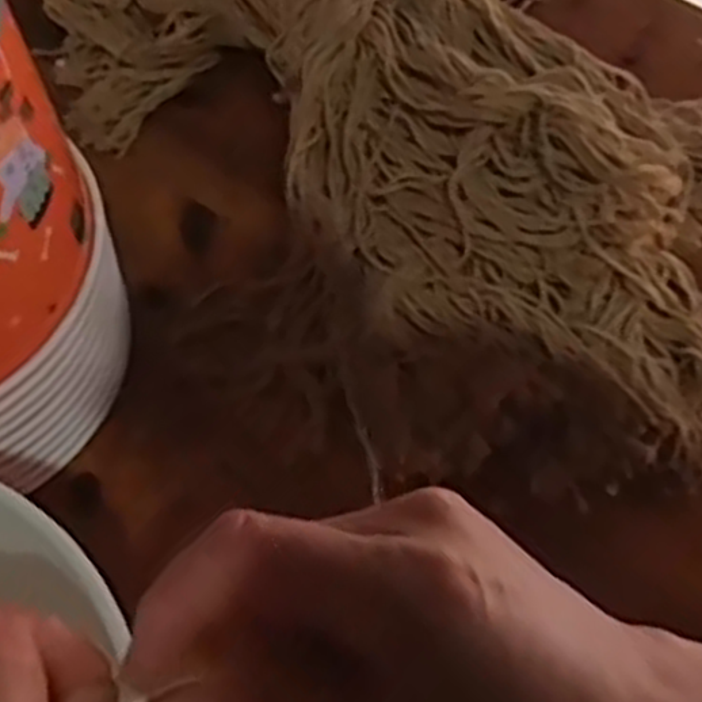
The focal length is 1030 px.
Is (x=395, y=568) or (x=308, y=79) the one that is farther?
(x=308, y=79)

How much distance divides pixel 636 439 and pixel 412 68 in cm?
18.1

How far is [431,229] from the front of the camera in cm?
43.4

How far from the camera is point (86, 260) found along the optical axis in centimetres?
37.5

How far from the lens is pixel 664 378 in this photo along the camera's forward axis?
1.381 feet

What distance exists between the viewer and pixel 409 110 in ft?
1.429

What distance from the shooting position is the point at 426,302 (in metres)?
0.424

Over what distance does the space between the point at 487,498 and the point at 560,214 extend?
116mm

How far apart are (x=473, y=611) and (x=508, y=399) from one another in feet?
0.624

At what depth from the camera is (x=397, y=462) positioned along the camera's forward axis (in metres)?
0.412

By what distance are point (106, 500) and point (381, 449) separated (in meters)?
0.111

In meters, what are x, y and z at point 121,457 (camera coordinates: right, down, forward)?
(-0.094, 0.043, 0.427)

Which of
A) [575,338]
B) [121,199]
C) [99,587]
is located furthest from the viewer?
[121,199]

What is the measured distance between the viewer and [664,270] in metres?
0.432

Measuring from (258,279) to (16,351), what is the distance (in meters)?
0.134

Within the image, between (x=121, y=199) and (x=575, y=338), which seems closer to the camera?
(x=575, y=338)

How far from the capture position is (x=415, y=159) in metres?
0.436

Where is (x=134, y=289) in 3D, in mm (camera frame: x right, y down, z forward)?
(-97, -28, 459)

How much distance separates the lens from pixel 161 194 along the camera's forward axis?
0.488 metres

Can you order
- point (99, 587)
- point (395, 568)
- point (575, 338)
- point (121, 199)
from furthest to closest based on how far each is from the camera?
point (121, 199)
point (575, 338)
point (99, 587)
point (395, 568)

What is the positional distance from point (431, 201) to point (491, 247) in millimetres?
34

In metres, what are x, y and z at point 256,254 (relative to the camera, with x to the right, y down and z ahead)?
(-0.043, -0.045, 0.472)

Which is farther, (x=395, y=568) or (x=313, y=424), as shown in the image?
(x=313, y=424)
